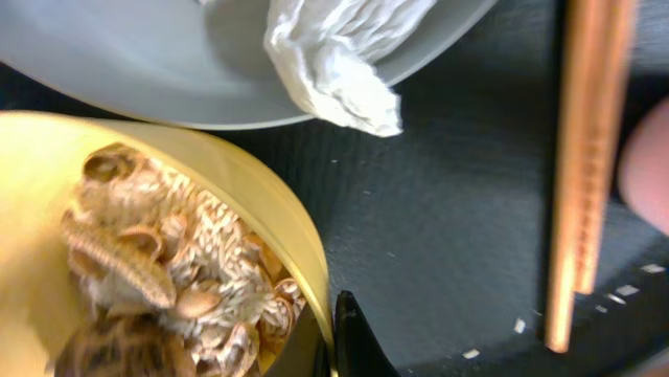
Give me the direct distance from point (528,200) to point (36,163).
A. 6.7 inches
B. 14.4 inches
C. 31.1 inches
A.

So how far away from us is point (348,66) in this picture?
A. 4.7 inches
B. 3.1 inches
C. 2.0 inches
B.

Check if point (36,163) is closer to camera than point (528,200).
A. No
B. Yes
B.

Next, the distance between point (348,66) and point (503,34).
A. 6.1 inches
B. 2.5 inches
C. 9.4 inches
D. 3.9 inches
B.

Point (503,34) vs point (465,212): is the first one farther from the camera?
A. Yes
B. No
B.

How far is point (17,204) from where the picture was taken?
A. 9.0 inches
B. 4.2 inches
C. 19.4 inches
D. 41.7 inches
B.

